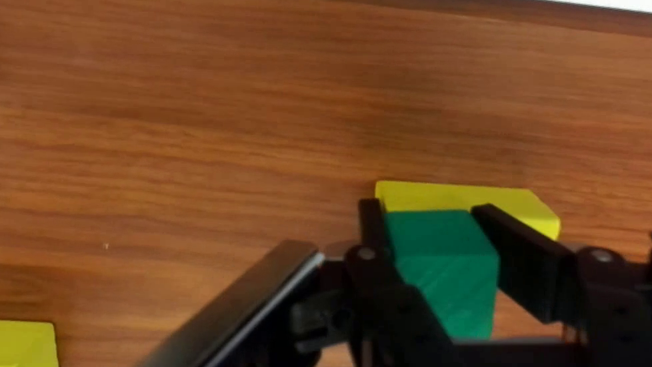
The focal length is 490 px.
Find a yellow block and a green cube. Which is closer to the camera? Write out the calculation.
Yellow block: at (407, 197), depth: about 18.0 cm
Green cube: at (448, 260), depth: about 13.9 cm
Depths: 13.9 < 18.0
Closer to the camera: green cube
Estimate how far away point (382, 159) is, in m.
0.188
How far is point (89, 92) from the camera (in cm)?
17.7
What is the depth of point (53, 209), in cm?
19.3
